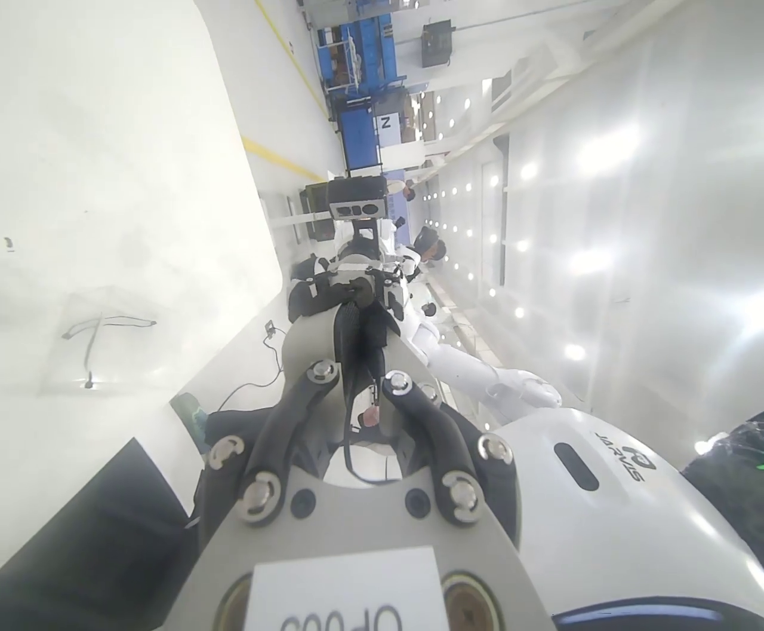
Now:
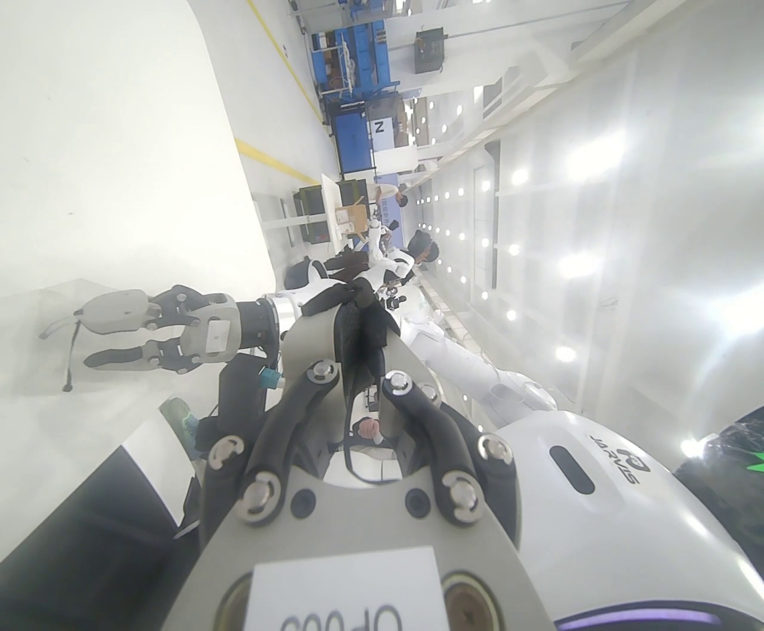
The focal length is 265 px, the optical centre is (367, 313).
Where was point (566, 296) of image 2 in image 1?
[576, 293]
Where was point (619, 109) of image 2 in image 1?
[633, 100]
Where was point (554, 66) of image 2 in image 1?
[565, 57]
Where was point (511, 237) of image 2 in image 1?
[519, 233]
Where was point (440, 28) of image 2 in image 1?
[448, 21]
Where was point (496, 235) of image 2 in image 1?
[504, 231]
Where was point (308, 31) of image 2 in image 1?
[314, 27]
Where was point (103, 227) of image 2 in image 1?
[116, 226]
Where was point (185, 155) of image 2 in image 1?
[194, 155]
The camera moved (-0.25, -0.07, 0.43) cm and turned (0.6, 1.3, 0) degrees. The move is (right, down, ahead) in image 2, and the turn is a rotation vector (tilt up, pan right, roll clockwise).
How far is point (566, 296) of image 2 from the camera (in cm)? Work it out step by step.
In image 1: (576, 293)
Lens distortion: small
With the camera's turn undone = (576, 293) rotated by (-0.6, -1.3, 0) degrees = (566, 296)
Parallax in x = 566 - 566 = 0 px, too small to triangulate
Estimated depth: about 459.8 cm
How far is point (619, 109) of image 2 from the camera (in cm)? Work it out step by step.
In image 1: (633, 100)
Lens distortion: small
With the camera's turn undone = (633, 100) rotated by (-0.6, -1.3, 0) degrees = (619, 109)
Parallax in x = 619 - 619 = 0 px, too small to triangulate
Estimated depth: about 368.5 cm
